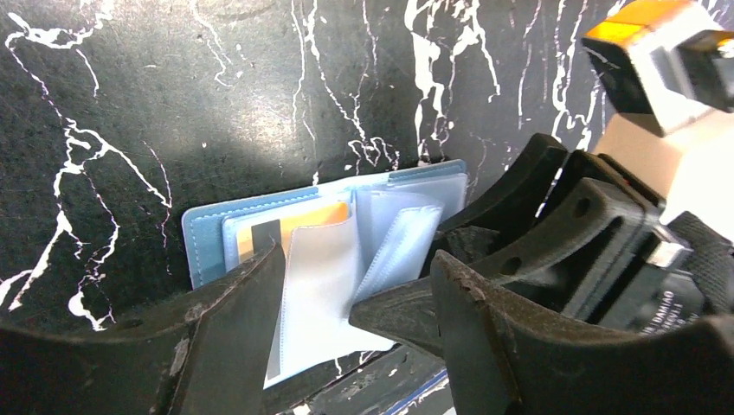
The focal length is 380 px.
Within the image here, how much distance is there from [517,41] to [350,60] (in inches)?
4.79

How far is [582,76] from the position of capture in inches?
11.11

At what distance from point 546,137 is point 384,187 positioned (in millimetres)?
81

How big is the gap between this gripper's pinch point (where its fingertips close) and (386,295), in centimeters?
3.3

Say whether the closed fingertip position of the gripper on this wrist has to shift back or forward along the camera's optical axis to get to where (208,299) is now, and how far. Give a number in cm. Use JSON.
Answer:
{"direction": "back", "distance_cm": 5.8}

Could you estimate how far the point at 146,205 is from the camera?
135mm

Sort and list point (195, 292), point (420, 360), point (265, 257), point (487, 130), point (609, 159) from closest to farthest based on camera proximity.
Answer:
point (195, 292), point (265, 257), point (609, 159), point (487, 130), point (420, 360)

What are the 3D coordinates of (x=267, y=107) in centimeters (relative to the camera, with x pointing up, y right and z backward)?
(4.1, -3.7, -14.9)

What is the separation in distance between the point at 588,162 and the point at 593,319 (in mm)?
64

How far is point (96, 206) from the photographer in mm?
126

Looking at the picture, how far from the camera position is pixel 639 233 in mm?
122

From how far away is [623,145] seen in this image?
0.157 meters

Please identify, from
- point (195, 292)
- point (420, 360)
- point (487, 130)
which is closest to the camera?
point (195, 292)

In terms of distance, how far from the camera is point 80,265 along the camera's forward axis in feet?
0.425

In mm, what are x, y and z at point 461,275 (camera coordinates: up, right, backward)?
(-19, 30, -112)

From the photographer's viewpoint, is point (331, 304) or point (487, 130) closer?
point (331, 304)

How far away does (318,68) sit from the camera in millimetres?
156

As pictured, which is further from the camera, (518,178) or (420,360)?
(420,360)

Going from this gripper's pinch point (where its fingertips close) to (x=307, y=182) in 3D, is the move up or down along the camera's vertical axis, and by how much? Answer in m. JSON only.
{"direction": "up", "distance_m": 0.031}

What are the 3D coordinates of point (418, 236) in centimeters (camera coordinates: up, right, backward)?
(-1.1, 2.6, -16.6)

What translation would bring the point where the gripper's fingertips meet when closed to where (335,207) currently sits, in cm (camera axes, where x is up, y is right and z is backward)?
(1.9, -1.0, -3.1)

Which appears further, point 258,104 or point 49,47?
point 258,104

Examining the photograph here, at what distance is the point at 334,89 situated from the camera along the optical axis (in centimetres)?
16.3

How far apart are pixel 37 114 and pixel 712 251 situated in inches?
9.38

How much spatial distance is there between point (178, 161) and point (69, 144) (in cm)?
3.2

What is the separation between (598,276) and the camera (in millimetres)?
131

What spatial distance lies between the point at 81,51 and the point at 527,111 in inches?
9.68
